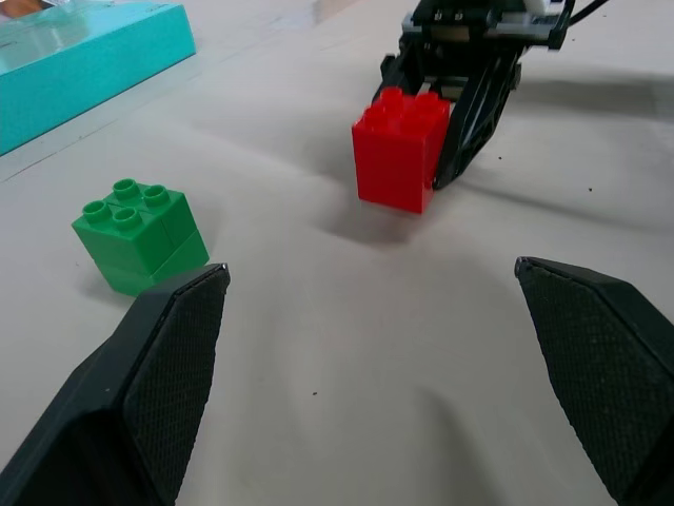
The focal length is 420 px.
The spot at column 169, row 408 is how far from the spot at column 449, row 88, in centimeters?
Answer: approximately 20.3 cm
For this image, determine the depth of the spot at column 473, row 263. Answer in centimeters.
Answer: approximately 16.6 cm
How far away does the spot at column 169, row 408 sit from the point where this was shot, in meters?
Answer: approximately 0.067 m
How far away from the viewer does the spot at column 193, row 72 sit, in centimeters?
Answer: approximately 37.1 cm
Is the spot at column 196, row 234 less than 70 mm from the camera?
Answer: nope
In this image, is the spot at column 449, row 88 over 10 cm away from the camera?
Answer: yep
